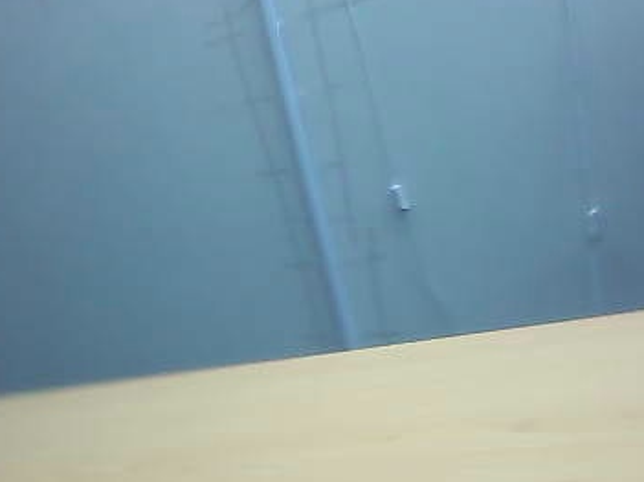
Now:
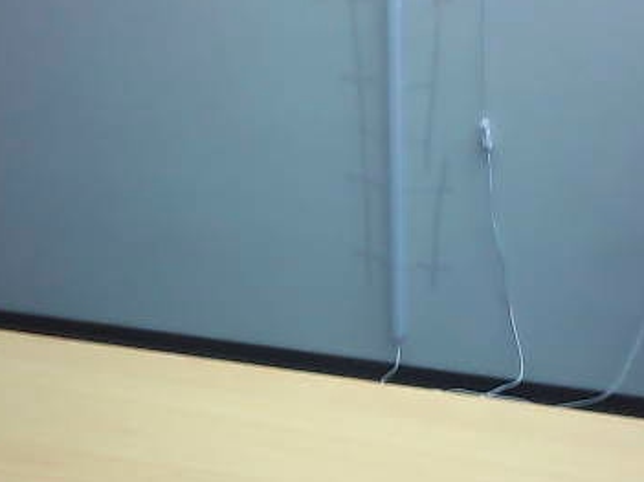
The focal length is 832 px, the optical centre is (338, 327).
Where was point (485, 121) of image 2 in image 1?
[396, 185]
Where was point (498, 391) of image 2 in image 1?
hidden
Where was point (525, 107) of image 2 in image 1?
[429, 163]
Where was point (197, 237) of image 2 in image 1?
[154, 353]
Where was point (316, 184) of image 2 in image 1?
[255, 277]
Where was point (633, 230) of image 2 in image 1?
[556, 254]
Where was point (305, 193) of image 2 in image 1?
[247, 288]
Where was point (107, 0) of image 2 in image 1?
[31, 150]
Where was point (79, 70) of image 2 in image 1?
[17, 219]
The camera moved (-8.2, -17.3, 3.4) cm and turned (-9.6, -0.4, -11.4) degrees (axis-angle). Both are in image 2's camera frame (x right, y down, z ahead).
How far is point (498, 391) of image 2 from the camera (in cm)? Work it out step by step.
In image 1: hidden, so can't triangulate
Estimated depth ~ 219.8 cm
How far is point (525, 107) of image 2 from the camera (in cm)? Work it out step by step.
In image 1: (429, 163)
Lens distortion: small
Corrected for the turn = (429, 163) rotated by (9.6, 0.4, 11.4) degrees = (486, 36)
Shift in y = 36 - 107 = -71 px
Pixels from centre = 36 - 327 = -291 px
Depth = (focal length * move down - pixels from centre * move ahead) / shift = (832 * (-17.3) - (-291) * 3.4) / (-71) = (-14393.6 - (-989.4)) / (-71) = -13404.2 / (-71) = 188.8 cm
